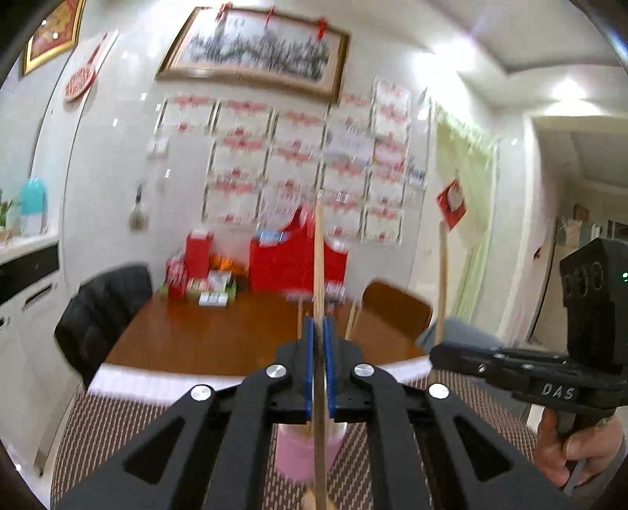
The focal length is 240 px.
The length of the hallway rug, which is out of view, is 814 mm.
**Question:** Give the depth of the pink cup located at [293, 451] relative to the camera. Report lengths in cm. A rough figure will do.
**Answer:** 21 cm

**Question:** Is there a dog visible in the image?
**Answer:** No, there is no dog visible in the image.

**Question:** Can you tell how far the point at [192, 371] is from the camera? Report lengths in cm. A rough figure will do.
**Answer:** 41 cm

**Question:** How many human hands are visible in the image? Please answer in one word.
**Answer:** One

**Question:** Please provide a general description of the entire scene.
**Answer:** The image shows a domestic room with a wooden table, chairs, and a glossy pale wall covered with rows of certificates beneath a large framed picture. In the foreground, a black gripper with blue strips is positioned around a thin wooden stick above a pink container. A second black gripper device, held by a hand, is visible on the right.

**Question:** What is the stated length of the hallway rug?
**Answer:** 814 mm

